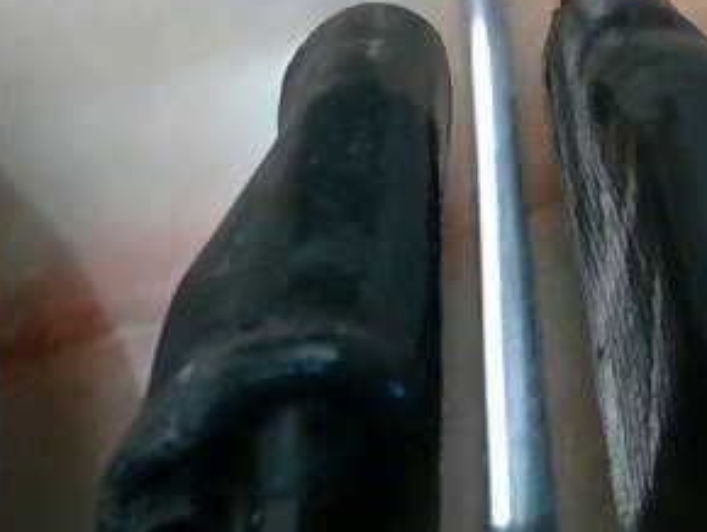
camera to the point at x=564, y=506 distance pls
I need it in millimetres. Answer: around 85 millimeters
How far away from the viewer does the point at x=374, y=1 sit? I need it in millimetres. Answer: around 119 millimeters
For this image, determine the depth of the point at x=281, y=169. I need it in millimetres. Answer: around 73 millimeters
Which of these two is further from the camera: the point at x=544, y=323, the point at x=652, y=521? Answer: the point at x=544, y=323
